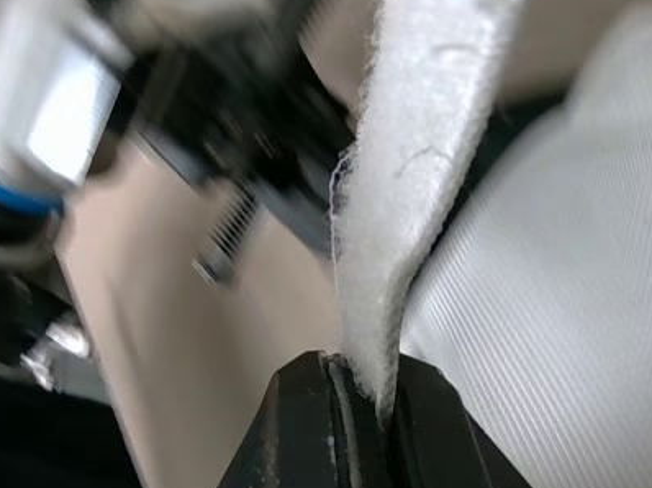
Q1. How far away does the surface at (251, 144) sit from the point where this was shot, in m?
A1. 0.182 m

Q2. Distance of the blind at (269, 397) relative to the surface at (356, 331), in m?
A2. Can't see any blind

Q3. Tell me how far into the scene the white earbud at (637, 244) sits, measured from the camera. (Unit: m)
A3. No white earbud in this image

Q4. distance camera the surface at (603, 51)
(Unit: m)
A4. 0.162 m

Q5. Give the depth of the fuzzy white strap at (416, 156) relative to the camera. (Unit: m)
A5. 0.067 m

